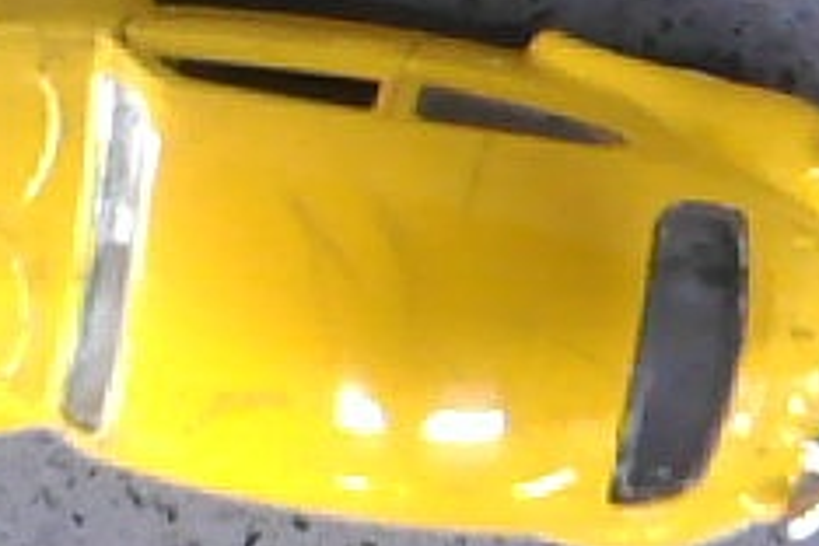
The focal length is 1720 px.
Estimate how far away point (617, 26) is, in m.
0.178
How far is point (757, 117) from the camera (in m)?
0.159
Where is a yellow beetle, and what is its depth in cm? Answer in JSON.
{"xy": [558, 288], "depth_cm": 14.5}
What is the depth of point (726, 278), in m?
0.152
